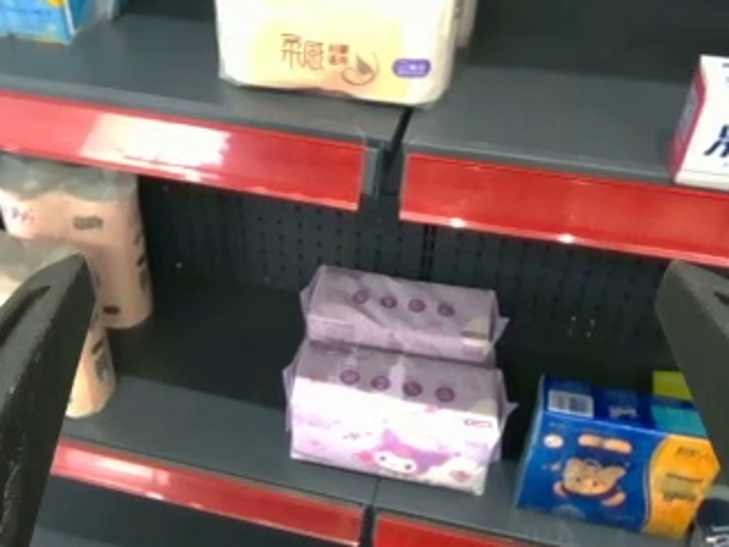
What's the camera depth reading for the point at (374, 300)? Round it. Reply in plain English.
About 30 inches from the camera.
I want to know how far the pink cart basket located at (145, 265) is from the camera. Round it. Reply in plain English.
The camera can't see the pink cart basket from here.
Compute the norm of the vector from the point at (169, 395) to the purple tissue packs located at (399, 383). Round it. Reply in plain English.
Looks like 10 inches.
Point to a blue box, then give the depth in inches.
(597, 462), 26 inches
how far apart the point at (325, 453) and the point at (102, 151)
Round it. Reply in plain English.
They're about 15 inches apart.
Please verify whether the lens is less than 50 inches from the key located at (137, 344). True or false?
This photo doesn't show any key.
